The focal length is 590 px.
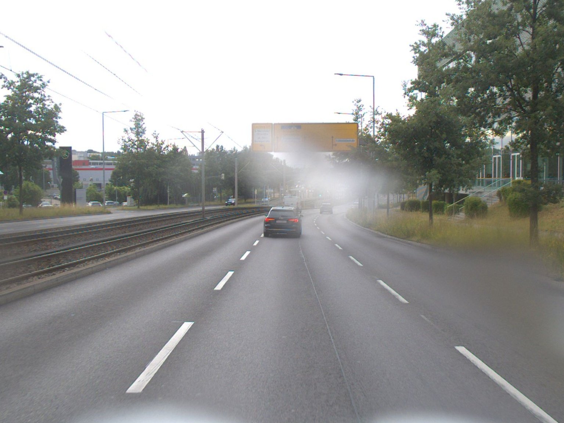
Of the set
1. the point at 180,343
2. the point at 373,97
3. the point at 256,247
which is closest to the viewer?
the point at 180,343

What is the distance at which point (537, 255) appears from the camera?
1454 centimetres

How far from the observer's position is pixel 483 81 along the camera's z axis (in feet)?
49.7

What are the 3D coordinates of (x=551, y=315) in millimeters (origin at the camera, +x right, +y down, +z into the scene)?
(3920, 1447, 8520)

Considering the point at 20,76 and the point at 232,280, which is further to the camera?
the point at 20,76

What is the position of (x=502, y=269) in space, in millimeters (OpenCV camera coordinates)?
(5410, 1366, 14400)

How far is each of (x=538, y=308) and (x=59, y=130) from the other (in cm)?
4668

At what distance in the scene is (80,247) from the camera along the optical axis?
21521mm

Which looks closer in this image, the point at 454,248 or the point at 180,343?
the point at 180,343

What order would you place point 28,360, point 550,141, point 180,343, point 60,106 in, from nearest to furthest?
point 28,360
point 180,343
point 550,141
point 60,106

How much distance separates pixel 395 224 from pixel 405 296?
852 inches

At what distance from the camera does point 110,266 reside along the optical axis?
1420 centimetres

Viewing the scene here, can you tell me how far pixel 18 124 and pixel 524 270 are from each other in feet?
141

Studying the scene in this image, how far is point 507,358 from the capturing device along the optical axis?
20.0ft

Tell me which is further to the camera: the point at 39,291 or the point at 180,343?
the point at 39,291

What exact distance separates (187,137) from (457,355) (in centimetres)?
4901

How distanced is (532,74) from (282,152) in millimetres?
41919

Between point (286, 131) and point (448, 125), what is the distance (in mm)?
29438

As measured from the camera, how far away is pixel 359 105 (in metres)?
75.6

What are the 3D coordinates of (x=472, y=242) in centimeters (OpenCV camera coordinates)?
(596, 91, 1843)

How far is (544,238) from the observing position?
1665 centimetres

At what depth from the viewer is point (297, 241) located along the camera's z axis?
2526cm

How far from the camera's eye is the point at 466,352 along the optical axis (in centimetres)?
631
